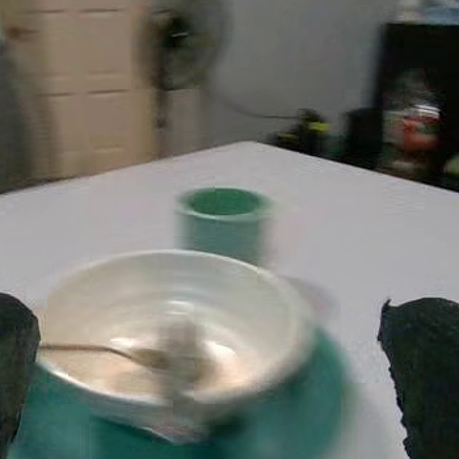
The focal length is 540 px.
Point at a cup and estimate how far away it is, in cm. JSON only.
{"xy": [223, 219], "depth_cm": 41.0}
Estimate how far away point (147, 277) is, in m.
0.369
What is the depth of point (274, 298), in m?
0.326
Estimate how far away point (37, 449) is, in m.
0.287
